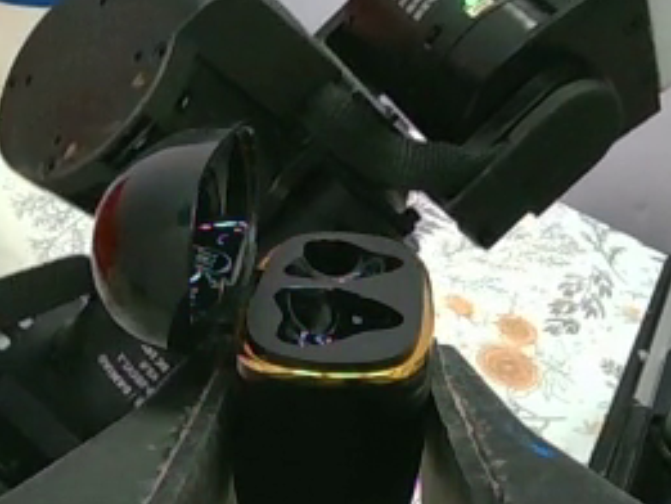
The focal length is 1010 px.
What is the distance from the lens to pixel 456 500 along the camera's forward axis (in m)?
0.095

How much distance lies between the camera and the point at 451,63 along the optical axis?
259 millimetres

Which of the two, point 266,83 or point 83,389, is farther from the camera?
point 83,389

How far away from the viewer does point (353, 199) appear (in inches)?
10.31

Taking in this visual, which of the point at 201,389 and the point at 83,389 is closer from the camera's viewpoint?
the point at 201,389

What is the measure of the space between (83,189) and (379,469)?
0.124 m

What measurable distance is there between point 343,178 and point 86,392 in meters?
0.095

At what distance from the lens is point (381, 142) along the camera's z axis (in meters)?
0.252

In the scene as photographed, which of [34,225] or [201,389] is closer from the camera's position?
[201,389]

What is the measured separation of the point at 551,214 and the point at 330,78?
563 mm

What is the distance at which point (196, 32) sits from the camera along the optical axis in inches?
8.51

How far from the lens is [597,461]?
1.833 ft

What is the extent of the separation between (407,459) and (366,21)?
0.190 m

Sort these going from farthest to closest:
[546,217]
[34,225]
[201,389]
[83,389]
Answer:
[546,217], [34,225], [83,389], [201,389]

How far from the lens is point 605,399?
0.608m

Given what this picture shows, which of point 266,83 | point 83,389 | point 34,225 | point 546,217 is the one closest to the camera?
point 266,83

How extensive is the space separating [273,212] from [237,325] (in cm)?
12.7

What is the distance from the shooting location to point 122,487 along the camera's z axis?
90mm

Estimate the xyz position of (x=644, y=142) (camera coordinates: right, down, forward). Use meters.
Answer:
(0.249, -0.088, 0.810)

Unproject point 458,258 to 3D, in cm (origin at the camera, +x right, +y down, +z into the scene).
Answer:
(8.5, 0.4, 69.2)

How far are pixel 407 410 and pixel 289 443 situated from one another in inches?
0.56

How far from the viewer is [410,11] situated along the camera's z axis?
0.273 m

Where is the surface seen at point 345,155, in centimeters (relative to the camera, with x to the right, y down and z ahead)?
(0.3, -2.4, 25.2)
